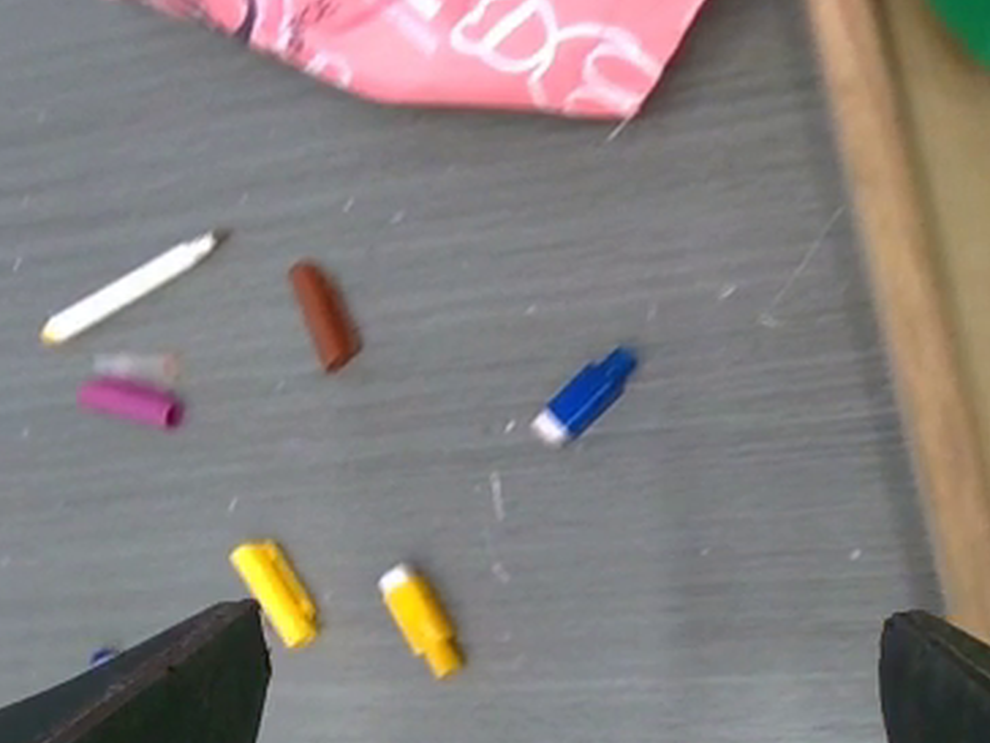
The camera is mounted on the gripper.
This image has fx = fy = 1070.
How much lateral travel brings the tool tip in line with the white pen seen at (93, 308)? Use inches. Answer: left: 7.5 inches
What's the fingertip-to-target distance if the target is the yellow cap seen at (409, 594)? Use inches. Answer: approximately 8.9 inches
Compute the distance along the gripper's forward axis from the finger tips to the white pen seen at (93, 308). Use inches. Answer: approximately 9.6 inches
